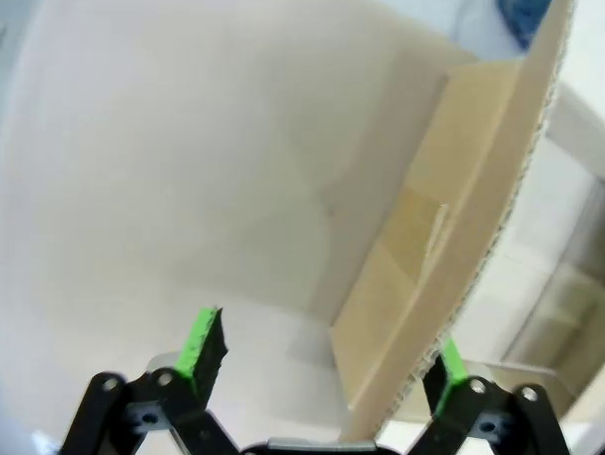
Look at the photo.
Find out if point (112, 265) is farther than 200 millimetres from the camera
Yes
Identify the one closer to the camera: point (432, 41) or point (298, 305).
Point (432, 41)
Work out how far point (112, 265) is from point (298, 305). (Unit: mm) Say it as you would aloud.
One hundred sixty-nine millimetres
